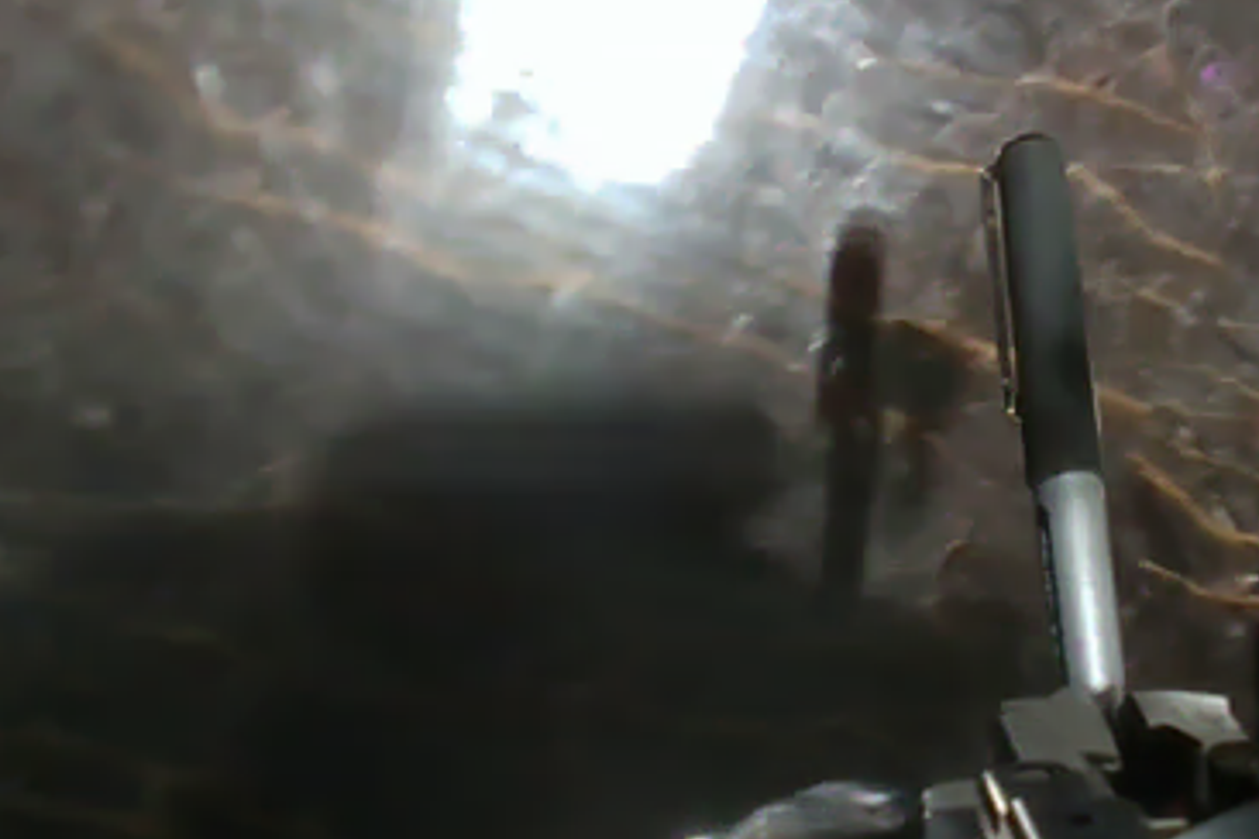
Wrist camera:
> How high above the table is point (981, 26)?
Measured up from the table, point (981, 26) is at 0.0 inches.
